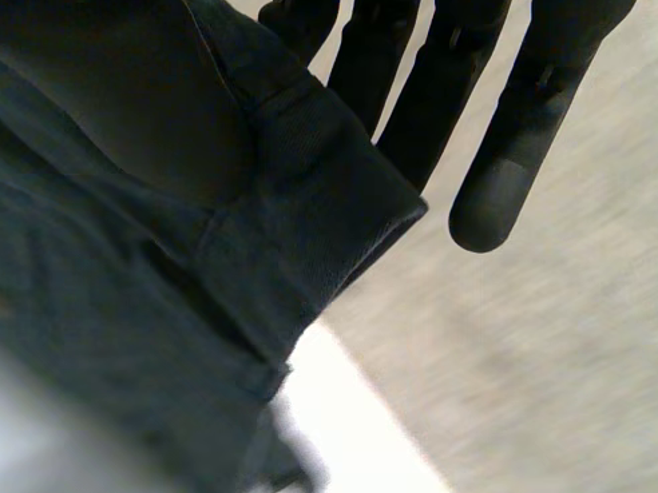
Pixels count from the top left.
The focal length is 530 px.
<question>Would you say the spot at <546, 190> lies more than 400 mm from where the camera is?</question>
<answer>Yes</answer>
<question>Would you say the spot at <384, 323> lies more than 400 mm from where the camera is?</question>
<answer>Yes</answer>
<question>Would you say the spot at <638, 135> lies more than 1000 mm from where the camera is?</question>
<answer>No</answer>
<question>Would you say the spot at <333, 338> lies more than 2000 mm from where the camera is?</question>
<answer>No</answer>
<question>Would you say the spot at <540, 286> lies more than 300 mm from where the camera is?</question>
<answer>Yes</answer>
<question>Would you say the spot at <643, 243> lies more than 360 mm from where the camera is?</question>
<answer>Yes</answer>
